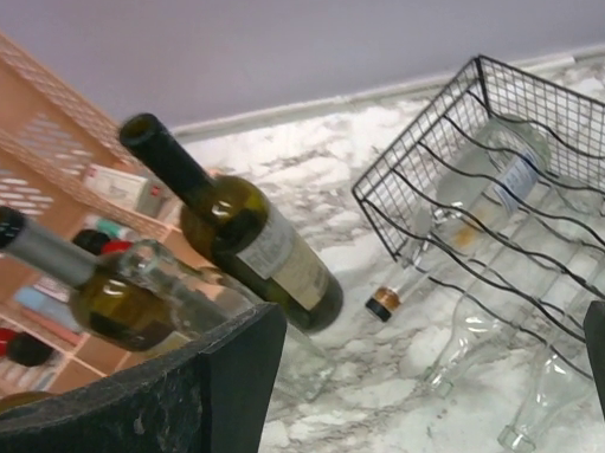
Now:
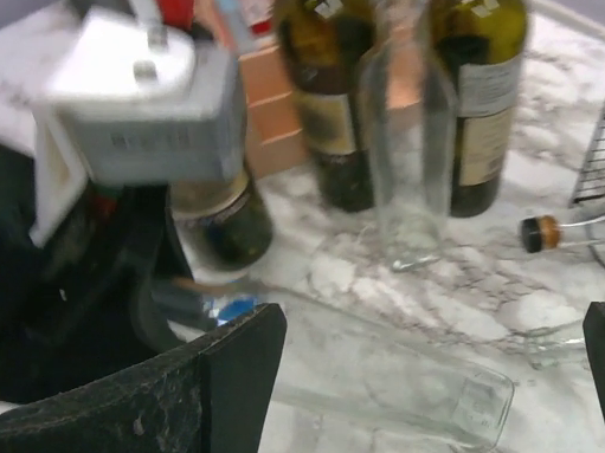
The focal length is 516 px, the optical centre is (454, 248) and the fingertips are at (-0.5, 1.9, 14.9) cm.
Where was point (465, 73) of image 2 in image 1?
[243, 258]
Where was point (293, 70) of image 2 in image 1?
[124, 344]
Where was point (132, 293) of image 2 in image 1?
out of view
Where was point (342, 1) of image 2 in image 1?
[122, 282]
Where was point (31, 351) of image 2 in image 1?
out of view
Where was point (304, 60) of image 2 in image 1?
[126, 334]
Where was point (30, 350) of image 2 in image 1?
out of view
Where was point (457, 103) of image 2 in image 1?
[255, 275]
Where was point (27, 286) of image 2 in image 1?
out of view
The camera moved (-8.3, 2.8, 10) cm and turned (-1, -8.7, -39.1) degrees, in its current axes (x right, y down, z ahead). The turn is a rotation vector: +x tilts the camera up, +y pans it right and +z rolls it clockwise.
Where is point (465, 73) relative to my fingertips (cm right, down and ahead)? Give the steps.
Match in image 1: (243, 258)
Lens distortion: small
Without the rotation = (243, 258) rotated by (1, 8.7, 39.1) degrees = (365, 145)
Shift in x = 365 - 465 = -100 px
Pixels from centre = 365 - 454 = -89 px
Depth = (focal length · move right - pixels from centre · move ahead) / shift = (516 · (-8.3) - (-89) · 10) / (-100) = (-4282.8 - (-890)) / (-100) = -3392.8 / (-100) = 33.9 cm
Right of the camera = (x - centre x) · depth / focal length = (465 - 454) · 33.9 / 516 = 0.7 cm
Down from the camera = (y - centre y) · depth / focal length = (73 - 248) · 33.9 / 516 = -11.5 cm
Offset = (right, down, depth) - fingertips = (0.7, -11.5, 33.9) - (-0.5, 1.9, 14.9) = (1.2, -13.4, 19.0) cm
If I closed now, would that point be between the fingertips? no
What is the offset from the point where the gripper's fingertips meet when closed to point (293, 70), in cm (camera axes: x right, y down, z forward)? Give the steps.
Match in image 1: (124, 344)
Lens distortion: small
Without the rotation = (124, 344) rotated by (1, 8.7, 39.1) degrees = (235, 141)
Shift in y = 141 - 70 = 71 px
Pixels from centre = 141 - 248 = -107 px
Depth = (focal length · move down - pixels from centre · move ahead) / shift = (516 · 2.8 - (-107) · 10) / 71 = (1444.8 - (-1070)) / 71 = 2514.8 / 71 = 35.4 cm
Right of the camera = (x - centre x) · depth / focal length = (293 - 454) · 35.4 / 516 = -11.0 cm
Down from the camera = (y - centre y) · depth / focal length = (70 - 248) · 35.4 / 516 = -12.2 cm
Offset = (right, down, depth) - fingertips = (-11.0, -12.2, 35.4) - (-0.5, 1.9, 14.9) = (-10.5, -14.1, 20.5) cm
If I closed now, would that point be between the fingertips? no
